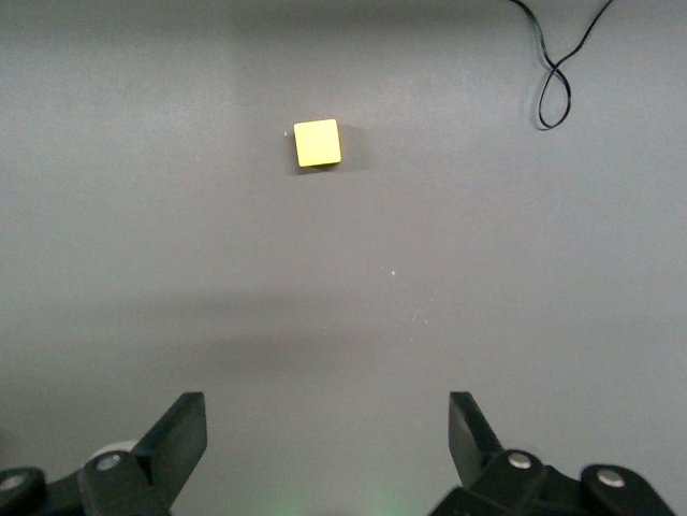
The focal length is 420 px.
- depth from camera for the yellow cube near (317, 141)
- 49.8 cm
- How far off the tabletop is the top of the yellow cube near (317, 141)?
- 4.7 cm
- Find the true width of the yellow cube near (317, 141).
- 5.0 cm
